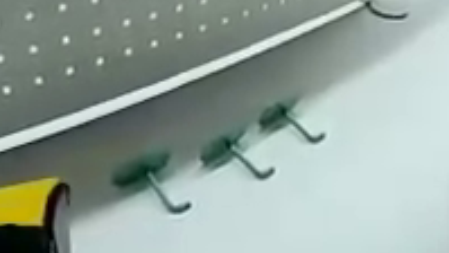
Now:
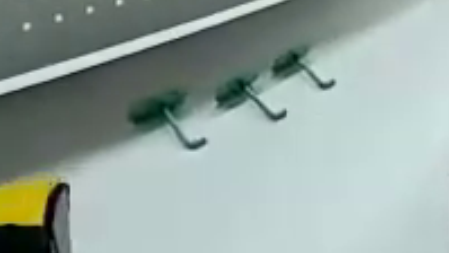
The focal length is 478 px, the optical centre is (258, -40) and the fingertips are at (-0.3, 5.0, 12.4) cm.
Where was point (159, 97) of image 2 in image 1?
[143, 159]
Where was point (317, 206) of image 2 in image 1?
out of view
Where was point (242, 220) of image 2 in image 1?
out of view
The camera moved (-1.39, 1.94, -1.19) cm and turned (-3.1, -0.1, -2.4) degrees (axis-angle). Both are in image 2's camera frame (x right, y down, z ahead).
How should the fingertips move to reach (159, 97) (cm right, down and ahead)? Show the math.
Same point in image 1: (143, 159)
Lens distortion: too large to triangulate
Estimated depth ~ 31.7 cm
Right of the camera ~ -6.9 cm
Down from the camera ~ 9.4 cm
Offset = (right, down, depth) - fingertips = (-6.9, 9.4, 31.7) - (-0.3, 5.0, 12.4) = (-6.6, 4.4, 19.3) cm
Between the fingers? no
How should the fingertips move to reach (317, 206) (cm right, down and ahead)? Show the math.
Same point in image 1: out of view, so can't triangulate
Estimated depth ~ 25.7 cm
Right of the camera ~ 3.5 cm
Down from the camera ~ 14.6 cm
Offset = (right, down, depth) - fingertips = (3.5, 14.6, 25.7) - (-0.3, 5.0, 12.4) = (3.8, 9.6, 13.3) cm
Between the fingers? no
